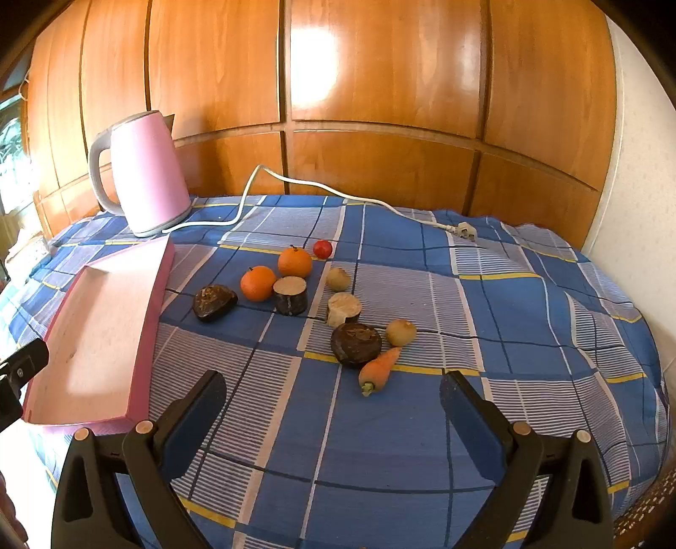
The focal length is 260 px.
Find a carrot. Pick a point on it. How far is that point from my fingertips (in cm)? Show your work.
Where the fingertips would meet: pixel (334, 366), depth ≈ 12.9 cm
Carrot: pixel (374, 374), depth ≈ 18.8 cm
Ahead = object depth − fingertip depth = 18.8 − 12.9 = 5.9 cm
Right of the fingertips ≈ 3.1 cm
Down from the fingertips ≈ 2.3 cm
Straight-line distance = √(ahead² + right² + down²) = √(5.9² + 3.1² + 2.3²) = 7.1 cm
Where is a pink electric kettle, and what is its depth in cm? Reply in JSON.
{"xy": [151, 187], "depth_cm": 35.5}
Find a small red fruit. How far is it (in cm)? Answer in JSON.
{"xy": [322, 248], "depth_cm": 32.7}
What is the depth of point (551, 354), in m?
0.211
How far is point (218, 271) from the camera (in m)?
0.311
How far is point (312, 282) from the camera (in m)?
0.301
